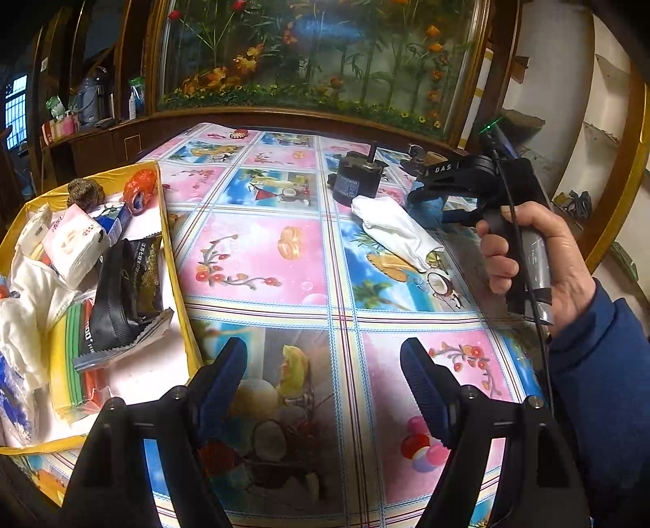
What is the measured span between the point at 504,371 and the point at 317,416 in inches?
6.73

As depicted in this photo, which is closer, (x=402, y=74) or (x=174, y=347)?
(x=174, y=347)

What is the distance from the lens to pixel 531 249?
15.4 centimetres

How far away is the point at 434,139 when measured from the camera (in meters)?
1.250

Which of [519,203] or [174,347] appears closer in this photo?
[174,347]

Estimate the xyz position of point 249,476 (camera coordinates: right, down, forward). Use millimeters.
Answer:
(-40, 109, 96)

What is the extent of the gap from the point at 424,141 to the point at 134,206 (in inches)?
57.46

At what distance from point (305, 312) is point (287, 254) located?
7.0cm

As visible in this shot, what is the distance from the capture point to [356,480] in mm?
103

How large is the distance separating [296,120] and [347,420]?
4.431 ft

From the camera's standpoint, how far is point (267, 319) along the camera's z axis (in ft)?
0.582

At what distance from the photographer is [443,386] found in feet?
0.250

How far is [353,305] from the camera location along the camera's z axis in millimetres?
201

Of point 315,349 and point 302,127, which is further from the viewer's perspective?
point 302,127

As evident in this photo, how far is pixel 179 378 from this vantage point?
126 millimetres

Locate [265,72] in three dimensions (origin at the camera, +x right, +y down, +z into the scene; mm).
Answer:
(-317, -1079, 988)

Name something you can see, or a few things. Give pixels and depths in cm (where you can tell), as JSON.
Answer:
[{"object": "white cloth", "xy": [396, 230], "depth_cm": 26.2}, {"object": "shaft", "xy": [372, 152], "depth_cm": 28.8}, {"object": "yellow-rimmed tray", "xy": [179, 280]}]

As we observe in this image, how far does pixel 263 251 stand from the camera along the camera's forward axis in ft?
0.762
